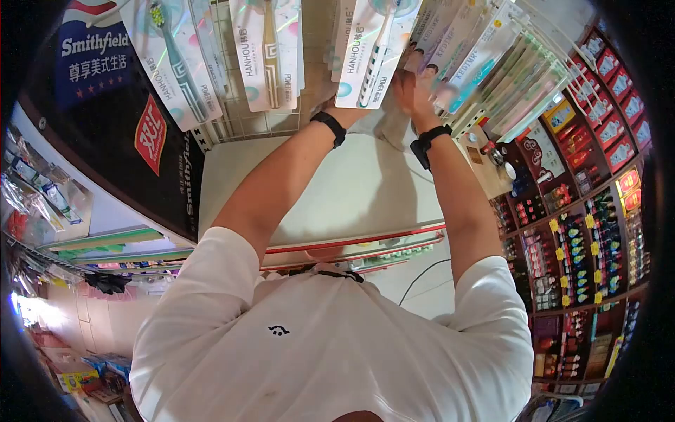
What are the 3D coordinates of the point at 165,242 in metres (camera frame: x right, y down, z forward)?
(-0.417, 0.095, 0.422)

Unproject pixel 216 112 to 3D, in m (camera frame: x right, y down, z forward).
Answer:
(-0.156, -0.127, 0.247)

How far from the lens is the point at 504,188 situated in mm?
1392

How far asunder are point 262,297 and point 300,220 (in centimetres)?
21.8

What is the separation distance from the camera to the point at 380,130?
566 mm

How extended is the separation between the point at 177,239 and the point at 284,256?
1.073ft

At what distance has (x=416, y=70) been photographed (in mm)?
328

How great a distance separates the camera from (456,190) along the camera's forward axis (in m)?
0.310

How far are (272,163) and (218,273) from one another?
0.169 metres

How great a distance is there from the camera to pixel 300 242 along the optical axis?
45.3 cm

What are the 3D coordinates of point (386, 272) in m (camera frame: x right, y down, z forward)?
(0.412, 0.502, 1.501)

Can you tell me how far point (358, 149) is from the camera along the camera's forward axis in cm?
54.4

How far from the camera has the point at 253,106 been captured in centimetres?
26.4

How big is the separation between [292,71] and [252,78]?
4.9 centimetres

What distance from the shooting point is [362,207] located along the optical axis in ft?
1.611

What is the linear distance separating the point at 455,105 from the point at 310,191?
35.0 cm

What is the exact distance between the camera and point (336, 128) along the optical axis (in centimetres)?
35.5

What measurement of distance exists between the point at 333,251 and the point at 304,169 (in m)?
0.616
